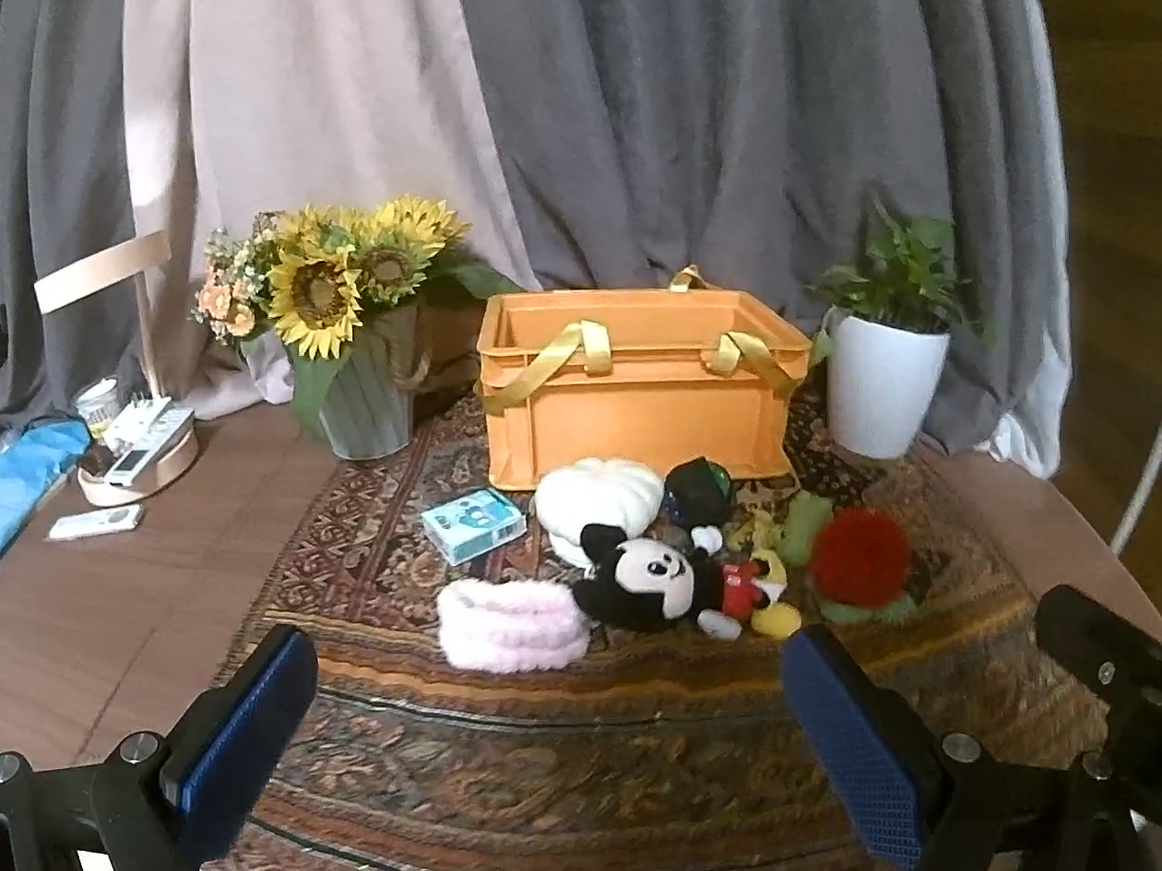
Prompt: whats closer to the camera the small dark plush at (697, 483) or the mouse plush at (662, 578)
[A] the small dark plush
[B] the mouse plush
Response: B

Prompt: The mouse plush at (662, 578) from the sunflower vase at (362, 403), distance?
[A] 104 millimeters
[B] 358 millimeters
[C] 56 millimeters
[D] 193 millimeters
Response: B

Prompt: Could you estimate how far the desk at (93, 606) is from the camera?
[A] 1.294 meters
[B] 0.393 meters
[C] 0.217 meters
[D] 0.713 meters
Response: B

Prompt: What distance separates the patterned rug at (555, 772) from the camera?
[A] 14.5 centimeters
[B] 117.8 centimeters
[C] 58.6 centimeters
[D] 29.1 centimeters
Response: D

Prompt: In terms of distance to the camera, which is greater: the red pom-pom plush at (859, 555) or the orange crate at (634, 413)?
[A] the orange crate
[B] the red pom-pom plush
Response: A

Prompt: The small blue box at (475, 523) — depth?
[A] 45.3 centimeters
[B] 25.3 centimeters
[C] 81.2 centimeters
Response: A

